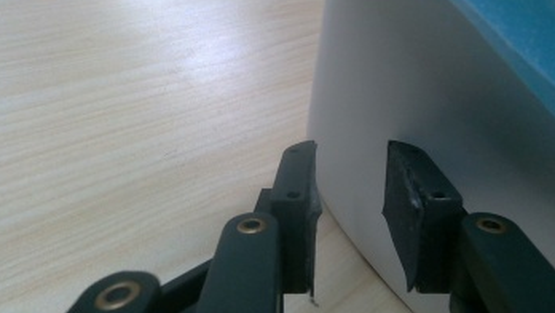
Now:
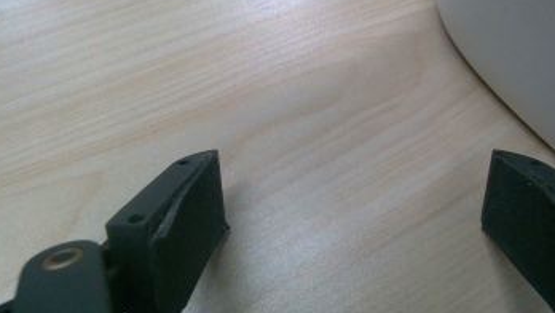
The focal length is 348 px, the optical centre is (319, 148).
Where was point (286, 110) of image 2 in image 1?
[182, 254]
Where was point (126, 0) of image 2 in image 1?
[46, 146]
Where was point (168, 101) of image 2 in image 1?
[75, 246]
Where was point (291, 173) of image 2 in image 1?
hidden
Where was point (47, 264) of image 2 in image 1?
on the gripper
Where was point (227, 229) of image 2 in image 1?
out of view
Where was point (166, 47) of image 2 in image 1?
[80, 192]
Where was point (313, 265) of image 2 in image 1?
out of view
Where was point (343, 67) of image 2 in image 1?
[235, 213]
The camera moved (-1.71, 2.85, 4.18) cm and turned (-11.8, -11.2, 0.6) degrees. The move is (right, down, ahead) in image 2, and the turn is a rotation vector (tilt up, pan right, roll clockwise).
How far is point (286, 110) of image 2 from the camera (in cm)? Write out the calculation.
In image 1: (182, 254)
Lens distortion: small
Corrected for the turn = (182, 254) rotated by (11.8, 11.2, -0.6) degrees = (260, 177)
Parallax in y = 177 − 110 = 67 px
Pixels from centre = 177 − 148 = 29 px
Depth = (focal length × move down − pixels from centre × move ahead) ÷ parallax = (348 × 2.85 − 29 × 4.18) ÷ 67 = (991.8 − 121.22) ÷ 67 = 870.58 ÷ 67 = 13.0 cm
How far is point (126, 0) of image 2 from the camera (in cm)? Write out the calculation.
In image 1: (46, 146)
Lens distortion: small
Corrected for the turn = (46, 146) rotated by (11.8, 11.2, -0.6) degrees = (138, 80)
Parallax in y = 80 − 0 = 80 px
Pixels from centre = 80 − 148 = -68 px
Depth = (focal length × move down − pixels from centre × move ahead) ÷ parallax = (348 × 2.85 − (-68) × 4.18) ÷ 80 = (991.8 − (-284.24)) ÷ 80 = 1276.04 ÷ 80 = 16.0 cm
